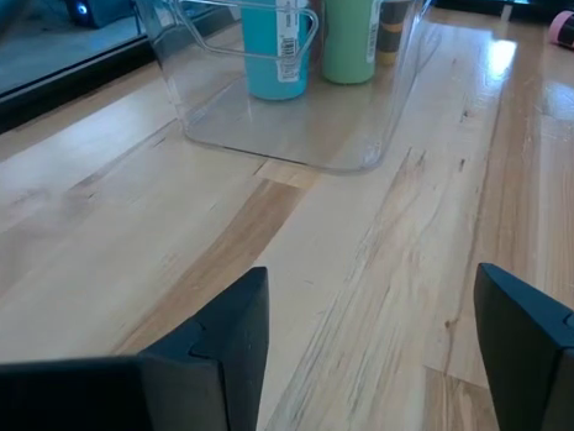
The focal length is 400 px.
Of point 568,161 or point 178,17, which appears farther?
point 568,161

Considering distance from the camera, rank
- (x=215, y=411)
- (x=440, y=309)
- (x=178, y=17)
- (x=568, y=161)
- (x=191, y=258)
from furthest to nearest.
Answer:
1. (x=568, y=161)
2. (x=178, y=17)
3. (x=191, y=258)
4. (x=440, y=309)
5. (x=215, y=411)

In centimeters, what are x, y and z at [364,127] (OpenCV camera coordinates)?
(5.3, -5.9, 26.6)

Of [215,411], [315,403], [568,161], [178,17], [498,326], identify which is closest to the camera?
[215,411]

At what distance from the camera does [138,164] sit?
0.275 meters

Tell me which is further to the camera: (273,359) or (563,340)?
(273,359)

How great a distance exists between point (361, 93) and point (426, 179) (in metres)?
0.073

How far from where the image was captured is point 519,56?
413 mm

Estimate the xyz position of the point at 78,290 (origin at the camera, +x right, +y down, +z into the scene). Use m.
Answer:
(-0.097, 0.035, 0.196)

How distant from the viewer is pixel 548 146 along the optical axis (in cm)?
27.4

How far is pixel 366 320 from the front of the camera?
174 millimetres

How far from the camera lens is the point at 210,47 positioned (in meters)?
0.239

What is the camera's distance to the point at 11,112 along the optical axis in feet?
1.046

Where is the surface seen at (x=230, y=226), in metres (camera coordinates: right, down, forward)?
(-0.031, 0.006, 0.224)

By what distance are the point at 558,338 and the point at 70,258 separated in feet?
0.702

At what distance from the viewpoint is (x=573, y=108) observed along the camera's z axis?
0.318 m

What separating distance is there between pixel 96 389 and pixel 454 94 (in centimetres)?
36.8

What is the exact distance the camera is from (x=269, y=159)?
0.273 m

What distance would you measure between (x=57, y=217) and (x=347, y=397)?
0.615 ft

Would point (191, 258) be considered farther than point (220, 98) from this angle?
No

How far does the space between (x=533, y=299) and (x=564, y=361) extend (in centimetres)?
2.0

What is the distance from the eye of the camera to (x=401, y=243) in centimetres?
20.8

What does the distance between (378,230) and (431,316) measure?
5.9cm
